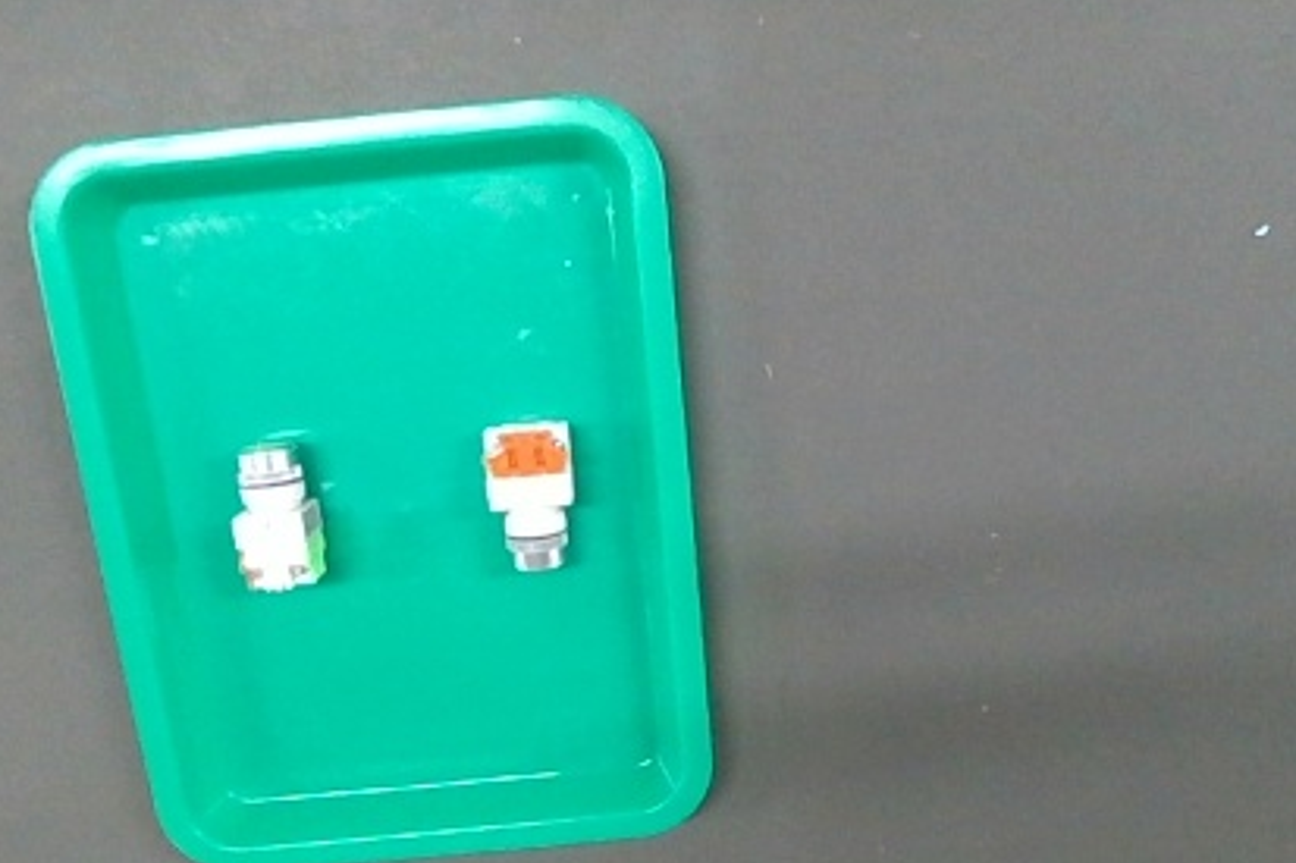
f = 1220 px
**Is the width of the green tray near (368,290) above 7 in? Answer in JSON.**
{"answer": true}

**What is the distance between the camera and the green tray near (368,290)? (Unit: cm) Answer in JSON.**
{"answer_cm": 53.6}

